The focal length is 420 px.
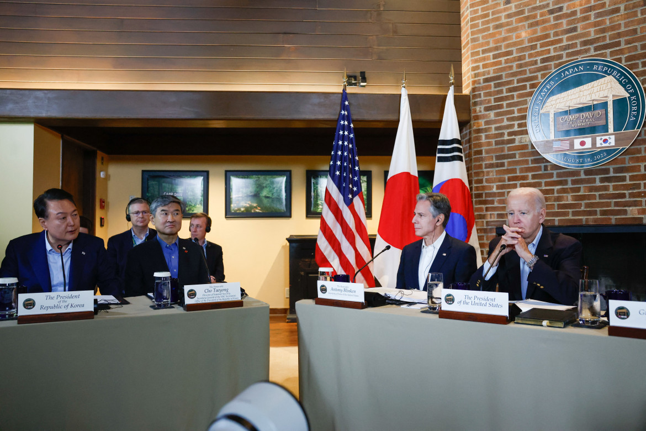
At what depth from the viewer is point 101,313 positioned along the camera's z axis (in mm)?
1755

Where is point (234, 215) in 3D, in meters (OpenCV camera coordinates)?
(-1.13, 0.00, 5.32)

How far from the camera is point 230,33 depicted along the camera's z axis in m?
4.27

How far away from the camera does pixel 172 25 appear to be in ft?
13.9

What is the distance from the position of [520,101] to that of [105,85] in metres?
3.97

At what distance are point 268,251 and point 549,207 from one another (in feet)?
10.7

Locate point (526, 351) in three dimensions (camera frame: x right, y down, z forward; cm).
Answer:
(68, 45, 139)

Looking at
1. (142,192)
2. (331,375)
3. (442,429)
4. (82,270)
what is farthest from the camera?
(142,192)

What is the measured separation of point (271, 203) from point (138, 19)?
8.11ft

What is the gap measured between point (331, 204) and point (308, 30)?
6.22 ft

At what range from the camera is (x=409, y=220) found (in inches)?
150

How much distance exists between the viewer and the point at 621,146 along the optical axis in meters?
3.20

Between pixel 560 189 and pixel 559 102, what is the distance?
721mm

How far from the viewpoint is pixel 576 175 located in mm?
3398

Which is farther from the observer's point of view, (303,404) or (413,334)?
(303,404)

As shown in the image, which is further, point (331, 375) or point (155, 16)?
point (155, 16)

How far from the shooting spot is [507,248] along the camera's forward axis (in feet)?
6.99

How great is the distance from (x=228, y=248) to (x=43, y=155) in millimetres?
2230

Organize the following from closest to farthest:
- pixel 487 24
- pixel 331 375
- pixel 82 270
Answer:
pixel 331 375, pixel 82 270, pixel 487 24

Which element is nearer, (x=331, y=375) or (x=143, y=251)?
(x=331, y=375)

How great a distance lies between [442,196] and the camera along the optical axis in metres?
2.62

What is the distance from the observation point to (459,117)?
393 centimetres

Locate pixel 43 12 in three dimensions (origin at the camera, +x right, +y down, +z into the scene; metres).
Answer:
(-2.80, -2.04, 4.18)
